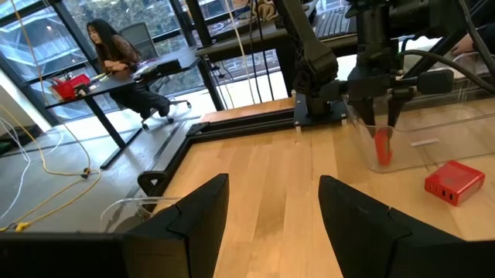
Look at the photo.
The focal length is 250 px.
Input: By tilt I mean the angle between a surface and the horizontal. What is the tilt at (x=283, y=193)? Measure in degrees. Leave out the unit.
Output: 0
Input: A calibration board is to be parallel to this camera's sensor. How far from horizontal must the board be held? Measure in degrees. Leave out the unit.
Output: 57
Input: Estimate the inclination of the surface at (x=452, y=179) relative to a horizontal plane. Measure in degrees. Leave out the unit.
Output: 1
